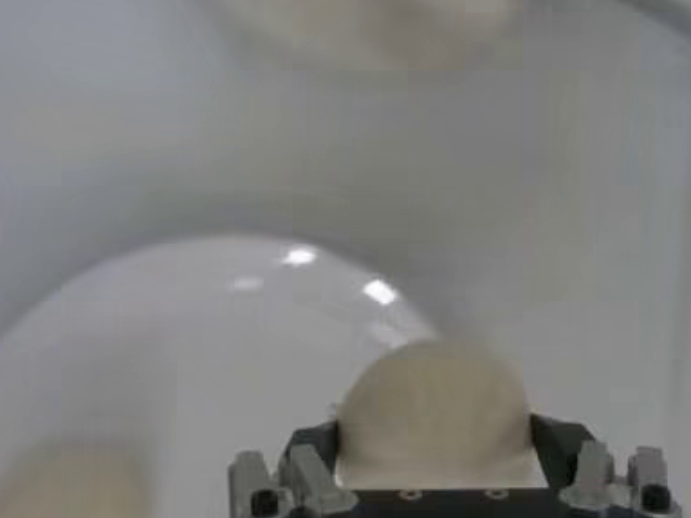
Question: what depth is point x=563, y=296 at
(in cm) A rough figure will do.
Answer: Approx. 44 centimetres

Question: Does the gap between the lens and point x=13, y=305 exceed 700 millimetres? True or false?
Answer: False

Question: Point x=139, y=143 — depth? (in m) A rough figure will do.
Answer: Approx. 0.37 metres

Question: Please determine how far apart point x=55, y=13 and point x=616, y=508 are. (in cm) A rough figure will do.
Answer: Approx. 38 centimetres

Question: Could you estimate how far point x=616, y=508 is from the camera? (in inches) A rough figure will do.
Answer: Approx. 6 inches

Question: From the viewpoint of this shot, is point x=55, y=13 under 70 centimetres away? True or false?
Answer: True

